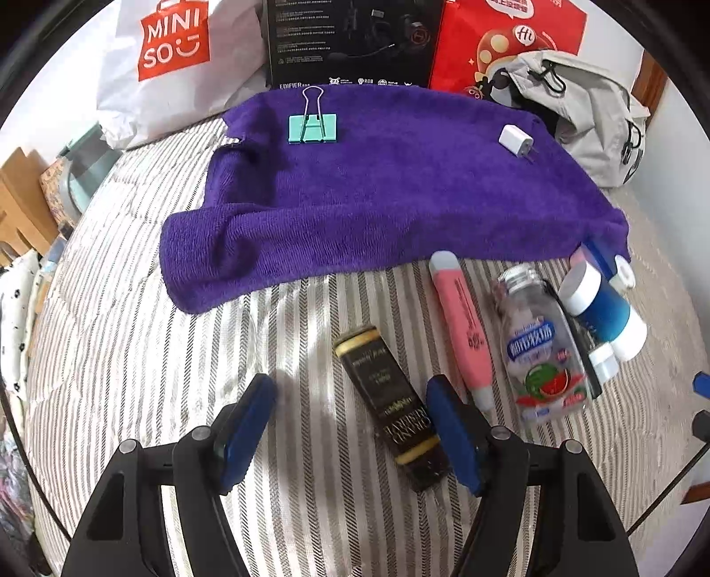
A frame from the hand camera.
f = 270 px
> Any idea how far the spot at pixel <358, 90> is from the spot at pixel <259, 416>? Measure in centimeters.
roughly 29.5 cm
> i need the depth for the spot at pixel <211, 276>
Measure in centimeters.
12.2 cm or so.
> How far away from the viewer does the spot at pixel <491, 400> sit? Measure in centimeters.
It's 11.3 cm away.
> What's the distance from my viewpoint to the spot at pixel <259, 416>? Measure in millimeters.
The spot at pixel <259, 416> sits about 95 mm away.
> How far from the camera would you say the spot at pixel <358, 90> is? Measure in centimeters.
Roughly 21.5 cm from the viewpoint.
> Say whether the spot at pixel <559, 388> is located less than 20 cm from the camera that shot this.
Yep
